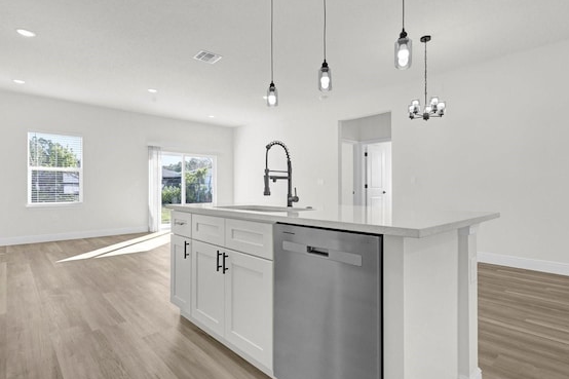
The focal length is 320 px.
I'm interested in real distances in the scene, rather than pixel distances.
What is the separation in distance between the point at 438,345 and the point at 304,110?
5.90 m

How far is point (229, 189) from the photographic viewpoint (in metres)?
8.73

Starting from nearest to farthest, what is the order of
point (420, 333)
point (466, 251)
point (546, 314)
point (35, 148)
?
point (420, 333), point (466, 251), point (546, 314), point (35, 148)

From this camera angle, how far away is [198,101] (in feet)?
20.4

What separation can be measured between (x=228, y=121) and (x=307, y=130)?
2.39 metres

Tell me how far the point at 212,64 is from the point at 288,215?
347cm

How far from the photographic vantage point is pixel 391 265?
1.09m

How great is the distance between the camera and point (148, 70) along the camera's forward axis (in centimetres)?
461

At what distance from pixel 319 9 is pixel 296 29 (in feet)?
1.44

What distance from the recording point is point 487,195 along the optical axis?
408cm

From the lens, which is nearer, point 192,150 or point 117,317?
point 117,317

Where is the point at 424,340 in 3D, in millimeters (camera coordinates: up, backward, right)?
(-573, -1182, 533)

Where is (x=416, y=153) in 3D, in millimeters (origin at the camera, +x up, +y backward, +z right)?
(550, -4794, 2027)

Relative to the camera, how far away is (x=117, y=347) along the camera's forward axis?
6.78ft

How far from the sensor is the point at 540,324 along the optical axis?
225cm

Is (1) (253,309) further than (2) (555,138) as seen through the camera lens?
No

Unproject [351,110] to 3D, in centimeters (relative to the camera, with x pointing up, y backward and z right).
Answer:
(145, -578, 124)

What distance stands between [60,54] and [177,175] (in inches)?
159

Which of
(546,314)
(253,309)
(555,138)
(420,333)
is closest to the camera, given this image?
(420,333)

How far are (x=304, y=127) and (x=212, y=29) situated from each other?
3.55 meters

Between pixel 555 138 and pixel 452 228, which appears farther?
pixel 555 138

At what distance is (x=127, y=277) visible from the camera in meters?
3.64

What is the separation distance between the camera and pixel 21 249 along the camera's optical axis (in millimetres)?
5381
